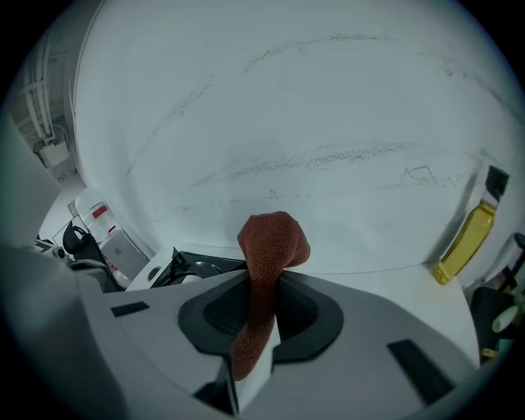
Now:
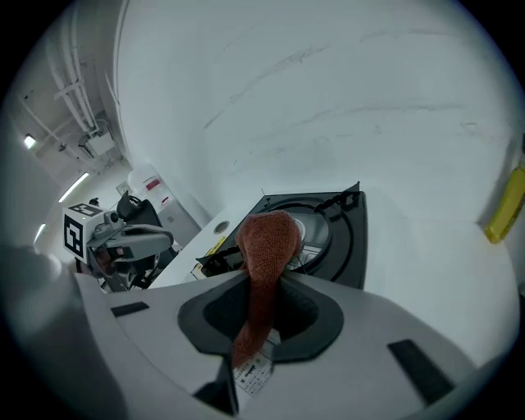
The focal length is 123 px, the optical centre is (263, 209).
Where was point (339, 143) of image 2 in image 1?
[233, 208]
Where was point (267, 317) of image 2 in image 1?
on the gripper
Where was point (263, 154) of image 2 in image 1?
[174, 210]
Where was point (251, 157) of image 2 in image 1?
[166, 210]
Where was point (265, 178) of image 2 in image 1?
[182, 231]
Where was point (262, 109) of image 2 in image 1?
[162, 166]
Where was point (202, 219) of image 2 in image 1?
[148, 252]
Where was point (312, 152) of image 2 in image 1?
[211, 215]
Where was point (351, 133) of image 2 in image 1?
[243, 198]
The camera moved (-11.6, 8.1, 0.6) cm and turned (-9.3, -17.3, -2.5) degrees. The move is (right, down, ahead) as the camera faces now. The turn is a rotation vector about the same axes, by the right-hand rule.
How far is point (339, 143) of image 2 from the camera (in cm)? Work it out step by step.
Match in image 1: (233, 208)
Lens distortion: too large to triangulate
Depth by eye ≈ 17.5 cm
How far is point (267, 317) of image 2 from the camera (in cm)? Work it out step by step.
Match in image 1: it moves with the camera, so can't triangulate
Depth by eye ≈ 8.3 cm
